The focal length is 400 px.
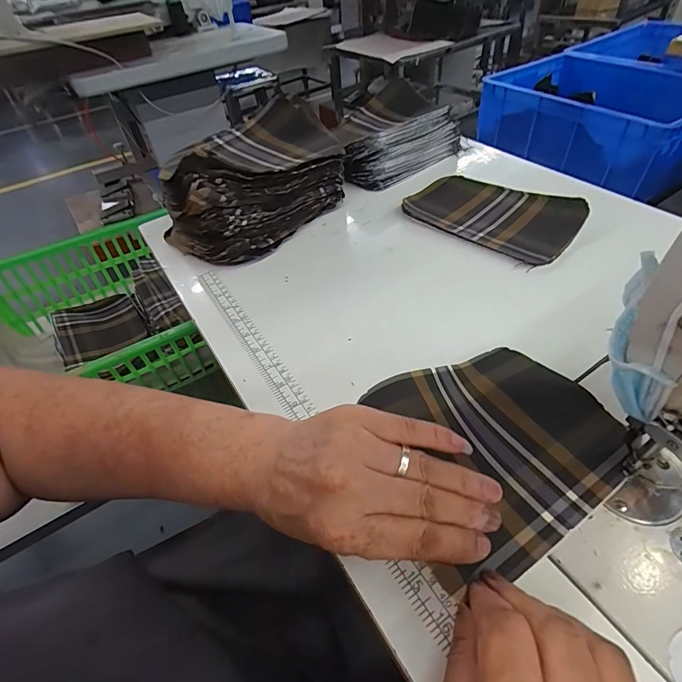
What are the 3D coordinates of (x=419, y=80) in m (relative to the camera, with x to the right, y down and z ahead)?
(0.469, -1.563, 2.371)

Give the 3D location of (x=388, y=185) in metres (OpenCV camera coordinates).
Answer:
(0.069, -0.227, 0.578)

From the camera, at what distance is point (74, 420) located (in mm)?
257

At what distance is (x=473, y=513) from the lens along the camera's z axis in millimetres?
208

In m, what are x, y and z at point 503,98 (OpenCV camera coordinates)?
(0.452, -0.676, 1.101)

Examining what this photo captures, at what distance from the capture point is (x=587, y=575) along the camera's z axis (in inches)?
9.20

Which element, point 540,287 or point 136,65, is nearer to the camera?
point 540,287

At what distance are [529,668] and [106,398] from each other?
271 millimetres

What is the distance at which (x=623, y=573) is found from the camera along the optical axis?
9.15 inches

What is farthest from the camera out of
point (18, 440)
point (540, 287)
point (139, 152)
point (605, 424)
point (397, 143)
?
point (139, 152)

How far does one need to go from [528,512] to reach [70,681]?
0.25 meters

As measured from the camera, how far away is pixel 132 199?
6.835ft

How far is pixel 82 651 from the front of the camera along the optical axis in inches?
7.46

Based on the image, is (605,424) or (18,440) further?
(605,424)

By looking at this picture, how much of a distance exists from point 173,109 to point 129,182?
2.613 feet

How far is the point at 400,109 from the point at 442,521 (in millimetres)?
724

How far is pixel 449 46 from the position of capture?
185.1 cm

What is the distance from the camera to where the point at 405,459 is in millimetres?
209

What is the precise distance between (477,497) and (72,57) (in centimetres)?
164.6

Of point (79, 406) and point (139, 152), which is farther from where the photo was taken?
point (139, 152)

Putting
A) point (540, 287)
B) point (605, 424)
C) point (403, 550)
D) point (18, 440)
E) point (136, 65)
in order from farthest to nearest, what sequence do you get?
point (136, 65), point (540, 287), point (605, 424), point (18, 440), point (403, 550)

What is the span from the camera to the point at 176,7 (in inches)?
63.09

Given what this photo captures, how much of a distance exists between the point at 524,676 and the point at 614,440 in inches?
7.74
